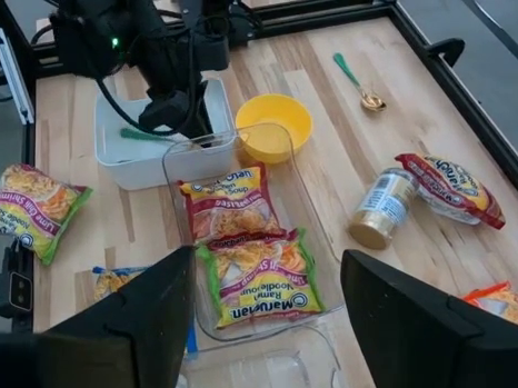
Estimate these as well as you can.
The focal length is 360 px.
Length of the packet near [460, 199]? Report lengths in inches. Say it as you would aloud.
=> Six inches.
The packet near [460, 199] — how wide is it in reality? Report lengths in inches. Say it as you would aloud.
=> Three inches.
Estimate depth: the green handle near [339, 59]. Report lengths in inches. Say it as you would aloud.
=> Twenty-seven inches.
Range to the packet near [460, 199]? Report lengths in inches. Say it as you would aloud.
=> Eighteen inches.
